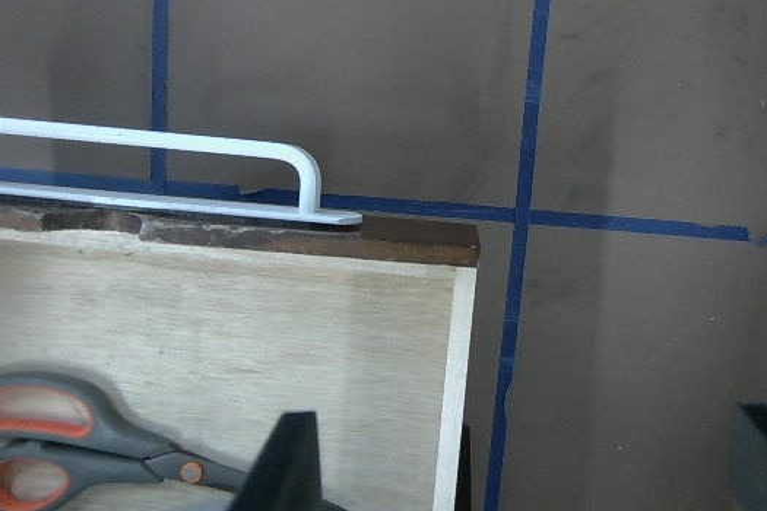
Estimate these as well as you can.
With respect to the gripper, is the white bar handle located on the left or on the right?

left

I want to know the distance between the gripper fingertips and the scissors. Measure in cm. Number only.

29.7

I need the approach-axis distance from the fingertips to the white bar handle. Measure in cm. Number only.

15.3

